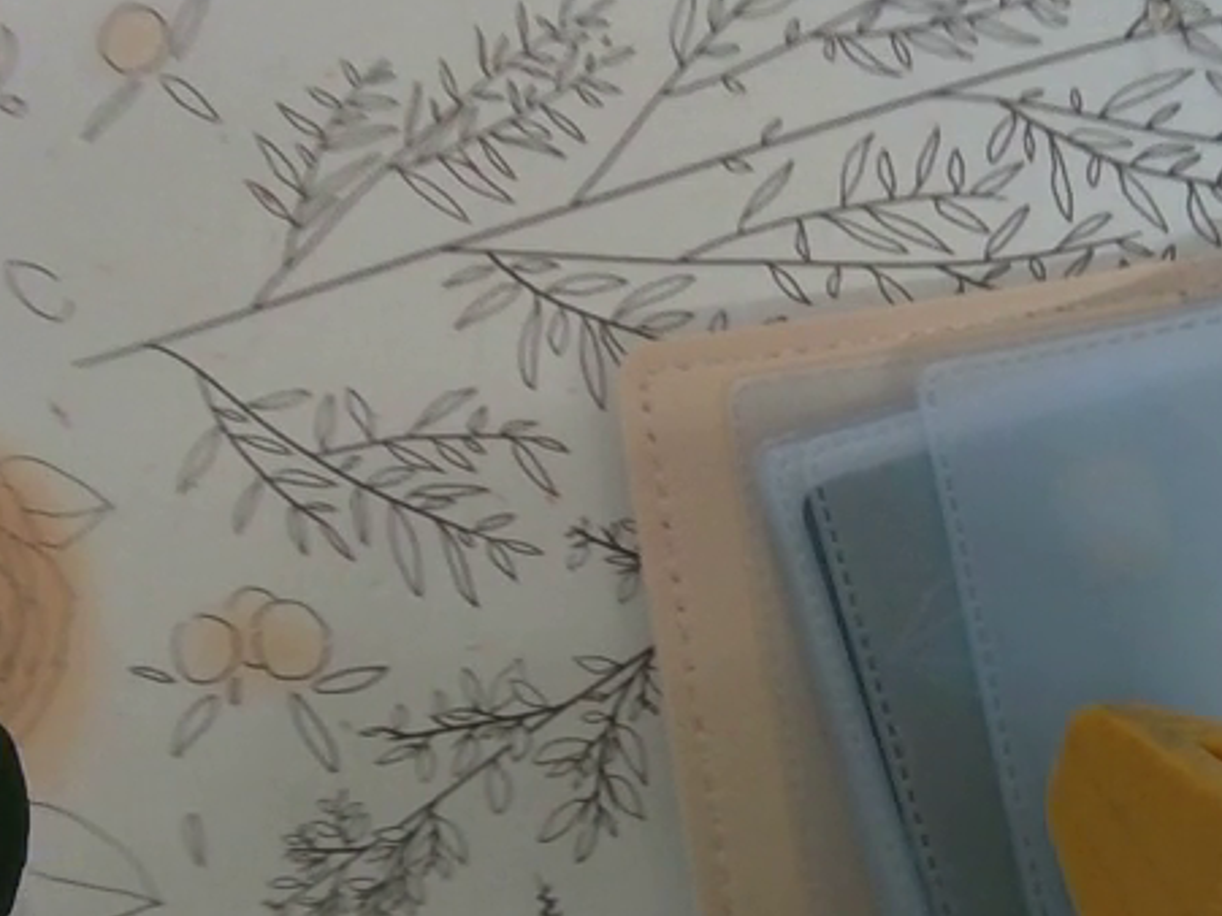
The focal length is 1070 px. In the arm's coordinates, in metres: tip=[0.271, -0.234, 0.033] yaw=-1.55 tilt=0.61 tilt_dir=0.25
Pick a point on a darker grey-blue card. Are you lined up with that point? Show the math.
Darker grey-blue card: pixel (930, 668)
Going straight down, the gripper lands at: (569, 717)
Error right in the image ~ 0.038 m
Error up in the image ~ 0.006 m
Image right, in the arm's axes = (cos(yaw), sin(yaw)) = (cos(-1.55), sin(-1.55)) = (0.021, -1.000)
Image up, in the arm's axes = (-sin(yaw), cos(yaw)) = (1.000, 0.021)
Move = error right * image right + error up * image up = 0.038 * (0.021, -1.000) + 0.006 * (1.000, 0.021) = (0.007, -0.038) m
Goal = tip + move = (0.271, -0.234) + (0.007, -0.038) = (0.278, -0.272) m
Length of the move = sqrt(0.007**2 + (-0.038)**2) = 0.039 m
Lined up (within 0.02 m)? 0.039 >= 0.02, so no
